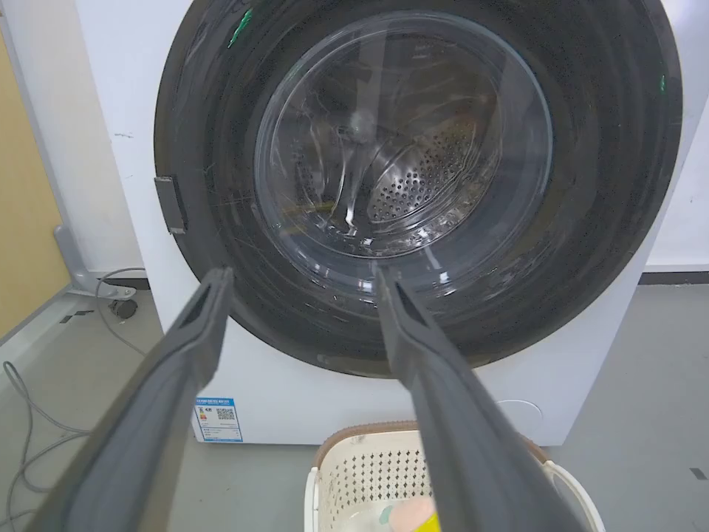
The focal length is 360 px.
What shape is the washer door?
The washer door is round.
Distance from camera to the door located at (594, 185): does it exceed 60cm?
No
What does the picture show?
A robot gripper's two grey fingers reach toward a white front-loading washing machine, with a laundry basket on the floor in front of it.
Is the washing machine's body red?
No, the washing machine's body is white.
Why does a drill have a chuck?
The chuck grips the drill bit and holds it in place while it spins.
